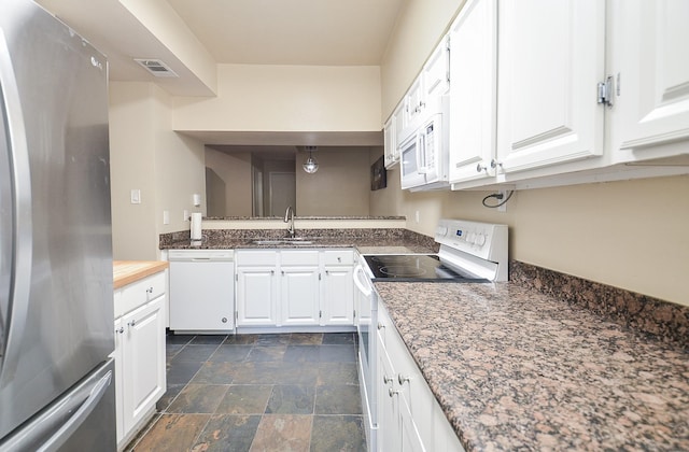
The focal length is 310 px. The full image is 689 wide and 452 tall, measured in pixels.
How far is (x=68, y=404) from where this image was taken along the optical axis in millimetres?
914

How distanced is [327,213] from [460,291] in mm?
4643

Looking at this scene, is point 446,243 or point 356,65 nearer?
point 446,243

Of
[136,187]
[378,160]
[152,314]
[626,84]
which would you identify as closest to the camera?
[626,84]

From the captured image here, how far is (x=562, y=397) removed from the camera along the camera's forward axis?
1.71 feet

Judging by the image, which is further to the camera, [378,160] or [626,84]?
[378,160]

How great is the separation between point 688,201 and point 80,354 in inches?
65.2

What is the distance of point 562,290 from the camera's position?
41.2 inches

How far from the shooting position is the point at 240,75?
3.10 m

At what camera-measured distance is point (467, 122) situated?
115 cm

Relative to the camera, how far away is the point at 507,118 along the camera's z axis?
2.99 feet

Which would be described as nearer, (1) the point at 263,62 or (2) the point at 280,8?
(2) the point at 280,8

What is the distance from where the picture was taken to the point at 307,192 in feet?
18.8

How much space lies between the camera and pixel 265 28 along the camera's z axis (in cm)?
253

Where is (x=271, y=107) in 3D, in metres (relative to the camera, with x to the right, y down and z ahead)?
(-0.73, -1.19, 3.13)

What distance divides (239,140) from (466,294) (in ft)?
10.2

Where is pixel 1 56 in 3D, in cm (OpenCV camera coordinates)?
(-75, -37, 69)

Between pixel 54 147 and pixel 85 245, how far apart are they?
0.31 m

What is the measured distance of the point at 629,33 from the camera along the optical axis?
53 cm

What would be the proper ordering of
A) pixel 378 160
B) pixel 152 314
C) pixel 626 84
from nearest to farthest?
pixel 626 84
pixel 152 314
pixel 378 160

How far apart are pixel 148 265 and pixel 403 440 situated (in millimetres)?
1524

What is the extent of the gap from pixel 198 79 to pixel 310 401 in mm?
2669

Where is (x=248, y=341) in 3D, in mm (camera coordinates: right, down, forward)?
(-861, 1035, 2803)
